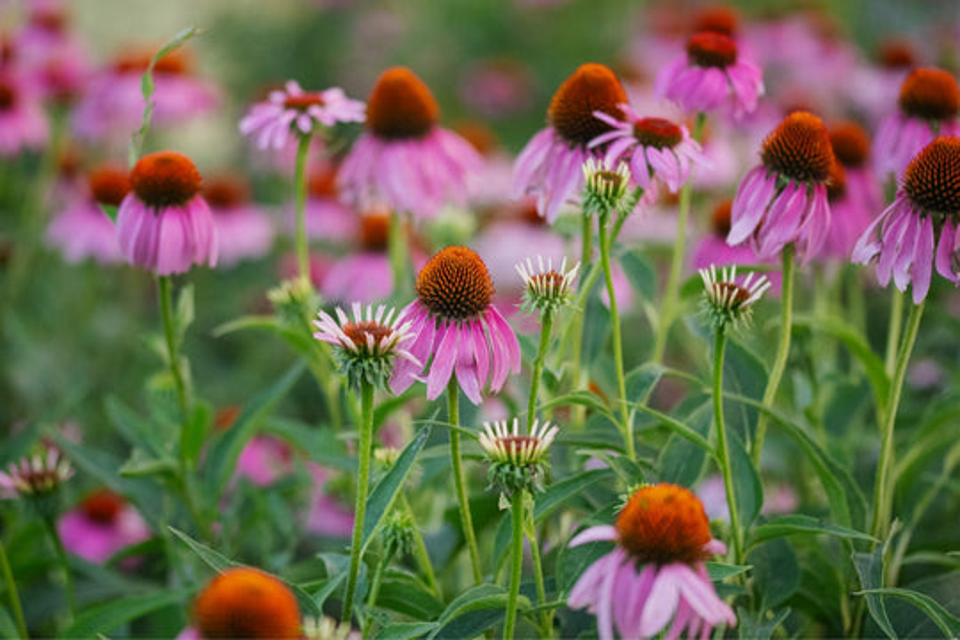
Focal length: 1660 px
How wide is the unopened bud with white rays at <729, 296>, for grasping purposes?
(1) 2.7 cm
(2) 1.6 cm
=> 1
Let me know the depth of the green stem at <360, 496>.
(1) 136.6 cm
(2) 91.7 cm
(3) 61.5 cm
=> 3
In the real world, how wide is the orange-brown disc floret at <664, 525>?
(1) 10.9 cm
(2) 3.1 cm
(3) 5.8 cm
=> 2
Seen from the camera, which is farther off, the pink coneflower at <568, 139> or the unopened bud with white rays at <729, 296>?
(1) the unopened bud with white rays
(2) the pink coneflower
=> 2
